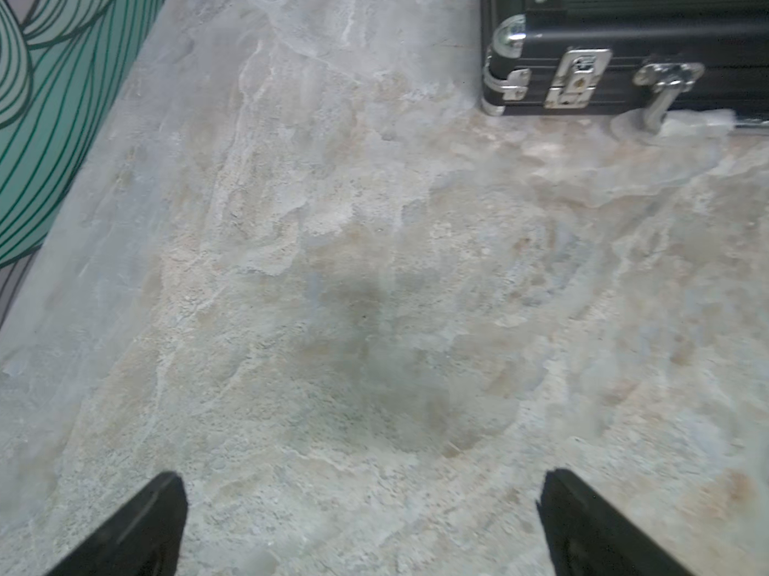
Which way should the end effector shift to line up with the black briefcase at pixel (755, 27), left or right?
It's right for the black briefcase at pixel (755, 27).
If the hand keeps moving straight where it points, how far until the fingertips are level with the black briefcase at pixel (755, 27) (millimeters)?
173 millimeters or so.
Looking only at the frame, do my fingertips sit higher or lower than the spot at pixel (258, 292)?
The fingertips are lower in the frame.
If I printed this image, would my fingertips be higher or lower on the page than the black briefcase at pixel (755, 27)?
The fingertips are lower in the image.
